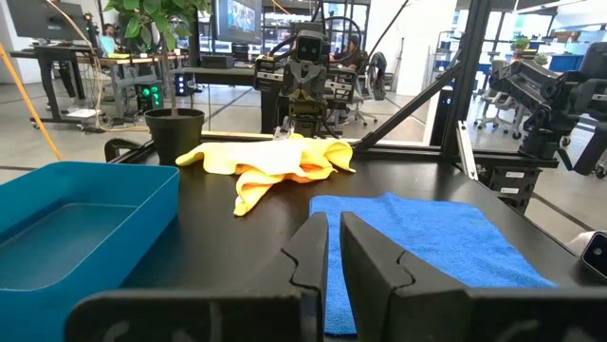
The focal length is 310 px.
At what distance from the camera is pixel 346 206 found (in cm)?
51.1

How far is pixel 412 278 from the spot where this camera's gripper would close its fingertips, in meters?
0.050

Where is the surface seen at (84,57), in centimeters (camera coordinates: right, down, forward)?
(-264.9, -140.7, 363.9)

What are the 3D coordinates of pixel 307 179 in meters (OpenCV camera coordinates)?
(0.004, 0.008, 0.600)

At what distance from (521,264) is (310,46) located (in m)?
0.460

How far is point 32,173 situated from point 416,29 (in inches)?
200.60

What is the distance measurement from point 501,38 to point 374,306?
551.1 centimetres

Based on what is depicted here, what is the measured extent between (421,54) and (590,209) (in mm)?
3095

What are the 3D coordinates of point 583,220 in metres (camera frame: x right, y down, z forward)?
(2.041, 0.337, 2.228)

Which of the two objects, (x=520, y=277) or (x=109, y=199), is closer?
(x=520, y=277)

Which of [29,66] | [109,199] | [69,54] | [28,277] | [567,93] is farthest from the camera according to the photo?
[29,66]

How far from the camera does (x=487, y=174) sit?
79.0cm

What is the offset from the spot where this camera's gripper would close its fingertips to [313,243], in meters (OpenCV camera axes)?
(-0.008, -0.001, -0.031)

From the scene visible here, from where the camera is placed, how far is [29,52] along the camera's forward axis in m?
3.484

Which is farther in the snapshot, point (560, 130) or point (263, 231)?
point (560, 130)

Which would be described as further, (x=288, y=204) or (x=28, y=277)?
(x=288, y=204)

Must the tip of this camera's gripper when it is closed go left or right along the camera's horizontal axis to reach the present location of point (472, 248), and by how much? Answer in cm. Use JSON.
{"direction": "right", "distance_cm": 21.5}

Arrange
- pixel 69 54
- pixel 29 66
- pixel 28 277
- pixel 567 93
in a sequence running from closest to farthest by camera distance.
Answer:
1. pixel 28 277
2. pixel 567 93
3. pixel 69 54
4. pixel 29 66

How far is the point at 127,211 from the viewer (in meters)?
0.458

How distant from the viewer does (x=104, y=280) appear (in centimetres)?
28.4

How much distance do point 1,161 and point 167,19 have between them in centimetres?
320.3

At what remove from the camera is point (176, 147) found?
0.648m

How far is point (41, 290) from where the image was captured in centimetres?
22.0

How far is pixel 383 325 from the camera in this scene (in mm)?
65

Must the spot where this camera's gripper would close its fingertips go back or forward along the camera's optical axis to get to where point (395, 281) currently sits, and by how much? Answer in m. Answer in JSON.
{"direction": "back", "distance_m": 0.049}

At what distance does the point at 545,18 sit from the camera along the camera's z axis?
4.121m

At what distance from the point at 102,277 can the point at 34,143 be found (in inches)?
151.57
